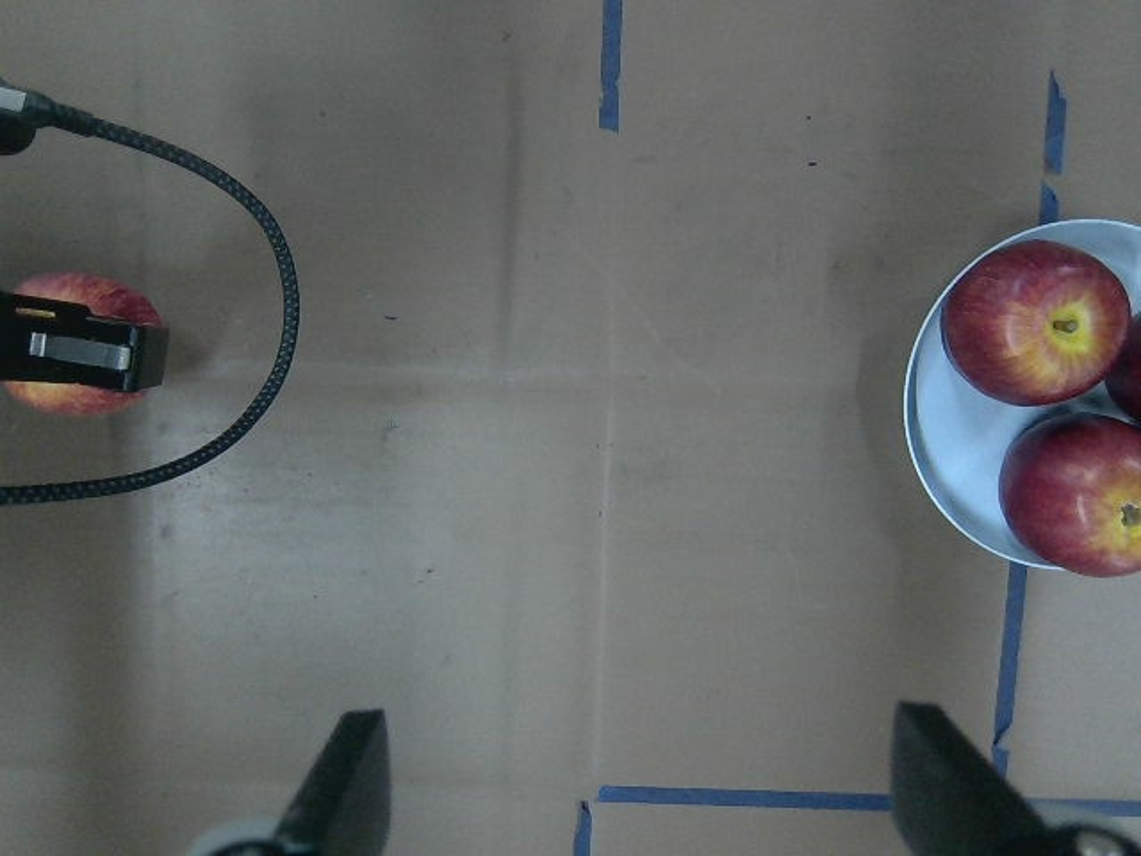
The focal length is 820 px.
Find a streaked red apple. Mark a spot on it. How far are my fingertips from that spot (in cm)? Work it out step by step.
Where the fingertips would meet: pixel (637, 732), depth ≈ 16.0 cm
Streaked red apple: pixel (1072, 471), depth ≈ 39.6 cm
Ahead = object depth - fingertip depth = 39.6 - 16.0 = 23.6 cm
Right of the fingertips ≈ 22.6 cm
Down from the fingertips ≈ -3.6 cm
Straight-line distance = sqrt(ahead^2 + right^2 + down^2) = sqrt(23.6^2 + 22.6^2 + (-3.6)^2) = 32.9 cm
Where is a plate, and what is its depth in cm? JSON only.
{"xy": [960, 432], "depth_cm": 44.5}
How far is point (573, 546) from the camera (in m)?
0.46
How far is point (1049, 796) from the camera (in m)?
0.47
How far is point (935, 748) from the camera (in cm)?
12.8
